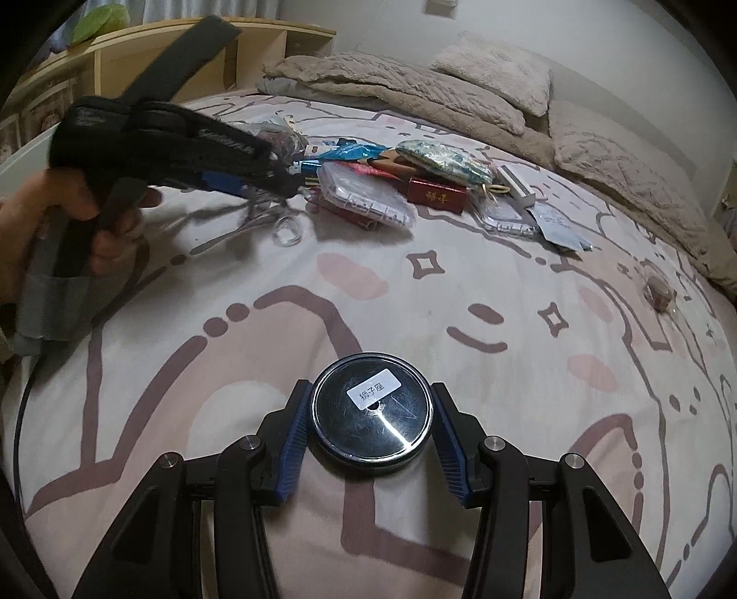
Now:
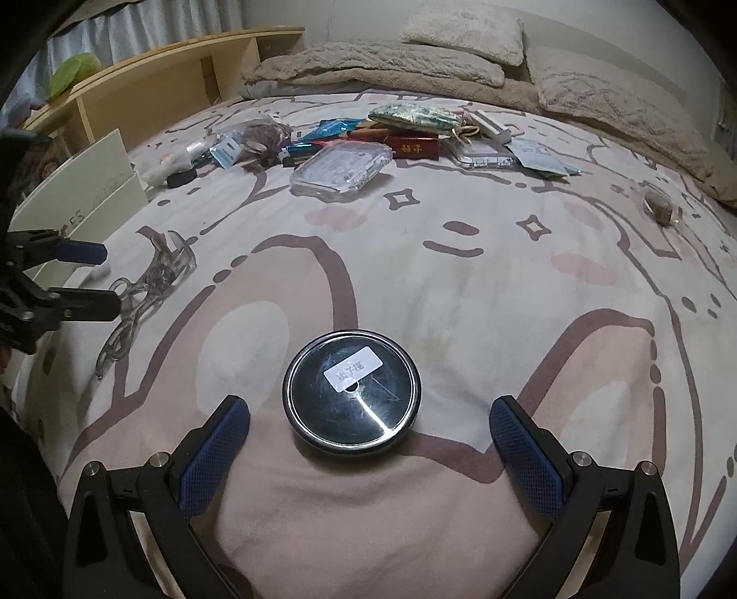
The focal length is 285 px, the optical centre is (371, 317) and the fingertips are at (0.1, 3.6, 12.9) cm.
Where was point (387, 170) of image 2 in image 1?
[410, 220]
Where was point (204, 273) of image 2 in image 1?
[193, 315]
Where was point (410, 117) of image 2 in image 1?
[442, 162]
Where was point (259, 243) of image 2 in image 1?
[263, 293]
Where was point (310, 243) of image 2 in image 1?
[322, 310]
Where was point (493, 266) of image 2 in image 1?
[516, 367]
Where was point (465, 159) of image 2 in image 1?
[490, 220]
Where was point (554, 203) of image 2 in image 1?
[570, 287]
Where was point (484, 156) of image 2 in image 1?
[509, 221]
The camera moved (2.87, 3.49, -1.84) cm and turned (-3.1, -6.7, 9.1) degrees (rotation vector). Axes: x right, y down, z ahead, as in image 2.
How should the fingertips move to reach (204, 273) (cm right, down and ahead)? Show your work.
Match in image 1: (193, 315)
Lens distortion: too large to triangulate
Depth ≈ 16.2 cm
Right of the camera ≈ -10.9 cm
Down from the camera ≈ -2.9 cm
Offset = (right, down, depth) - fingertips = (-10.9, -2.9, 16.2) - (0.1, 3.6, 12.9) = (-11.0, -6.5, 3.3) cm
If I closed now, would that point be between the fingertips? no
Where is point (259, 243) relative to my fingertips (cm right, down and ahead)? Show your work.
Match in image 1: (263, 293)
Lens distortion: too large to triangulate
Depth ≈ 17.7 cm
Right of the camera ≈ -7.5 cm
Down from the camera ≈ -5.0 cm
Offset = (right, down, depth) - fingertips = (-7.5, -5.0, 17.7) - (0.1, 3.6, 12.9) = (-7.6, -8.6, 4.8) cm
If I closed now, would that point be between the fingertips? no
